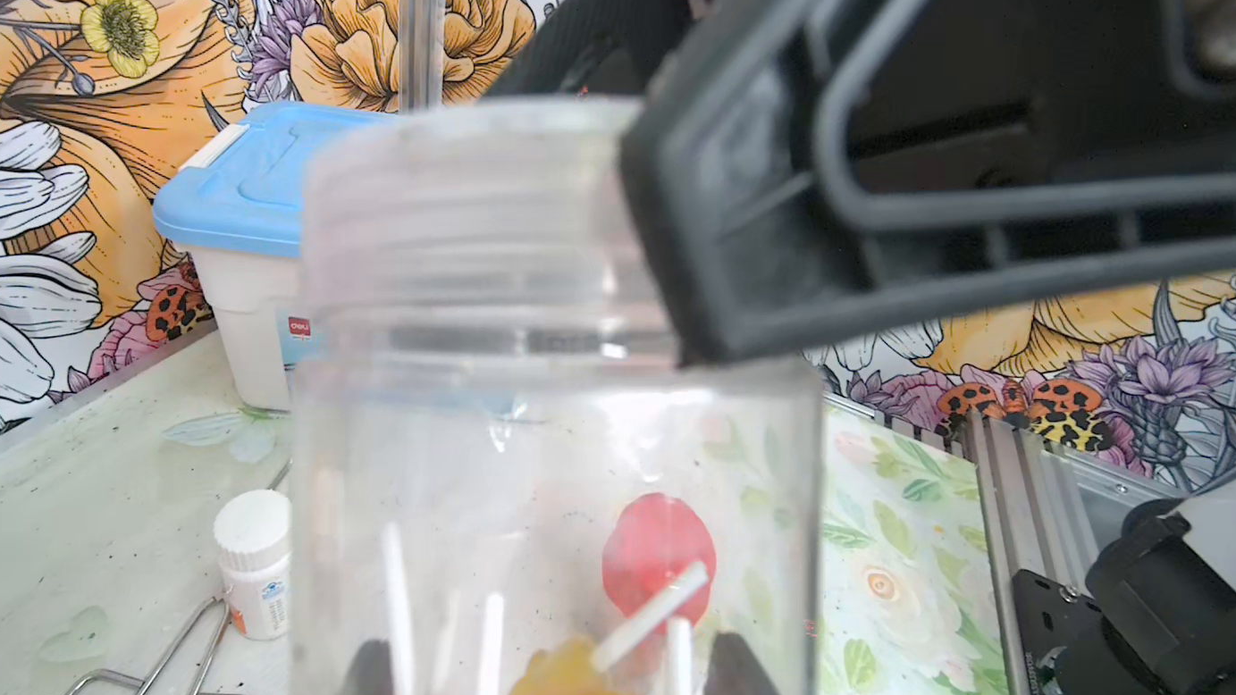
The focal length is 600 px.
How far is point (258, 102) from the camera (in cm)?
60.6
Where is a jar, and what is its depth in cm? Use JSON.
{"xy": [684, 468], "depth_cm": 5.8}
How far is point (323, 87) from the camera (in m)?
0.673
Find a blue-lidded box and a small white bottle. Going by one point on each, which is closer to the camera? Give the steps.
Blue-lidded box: pixel (225, 211), depth ≈ 40.7 cm
Small white bottle: pixel (255, 520), depth ≈ 34.6 cm
Comparison: 34.6 < 40.7
Answer: small white bottle
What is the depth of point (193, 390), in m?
0.534
